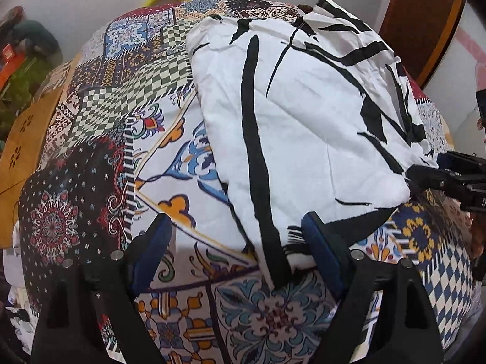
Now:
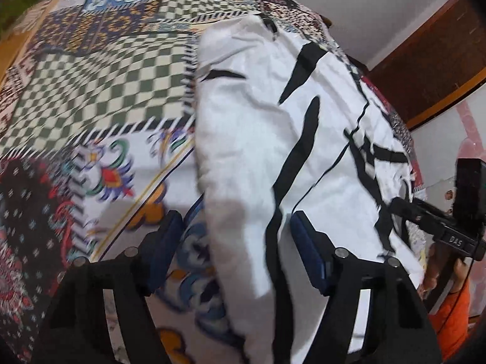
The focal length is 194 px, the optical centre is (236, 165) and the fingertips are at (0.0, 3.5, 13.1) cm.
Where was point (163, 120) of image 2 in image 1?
[177, 88]
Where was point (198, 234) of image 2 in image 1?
[202, 133]
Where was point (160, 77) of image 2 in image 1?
[173, 73]
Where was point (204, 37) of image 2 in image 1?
[187, 40]
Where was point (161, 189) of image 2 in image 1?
[181, 122]
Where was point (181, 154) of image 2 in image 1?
[189, 99]
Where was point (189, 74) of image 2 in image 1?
[190, 65]
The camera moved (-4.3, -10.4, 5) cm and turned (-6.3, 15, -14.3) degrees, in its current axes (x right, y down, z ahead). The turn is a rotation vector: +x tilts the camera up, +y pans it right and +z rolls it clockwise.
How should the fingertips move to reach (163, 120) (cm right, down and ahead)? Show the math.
In image 1: (177, 88)
Lens distortion: too large to triangulate
Estimated depth ≈ 12.7 cm
Right of the camera ≈ -5.1 cm
Down from the camera ≈ -3.1 cm
From the fingertips = (right, down, depth) - fingertips = (-5.1, -3.1, 12.7) - (0.0, 3.5, 13.1) = (-5.1, -6.6, -0.4) cm
Would the fingertips close on that exact spot? no
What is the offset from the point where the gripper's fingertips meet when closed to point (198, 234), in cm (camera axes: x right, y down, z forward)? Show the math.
In image 1: (202, 133)
Lens distortion: small
With the camera's turn undone = (202, 133) rotated by (6.3, -15, 14.3) degrees = (158, 92)
Parallax in y = 92 - 234 = -142 px
Pixels from centre = 92 - 165 = -73 px
Depth = (focal length * move down - pixels from centre * move ahead) / parallax = (194 * (-10.4) - (-73) * 5) / (-142) = (-2017.6 - (-365)) / (-142) = -1652.6 / (-142) = 11.6 cm
Right of the camera ≈ -2.5 cm
Down from the camera ≈ 4.5 cm
From the fingertips = (right, down, depth) - fingertips = (-2.5, 4.5, 11.6) - (0.0, 3.5, 13.1) = (-2.5, 1.0, -1.5) cm
Would the fingertips close on that exact spot? maybe
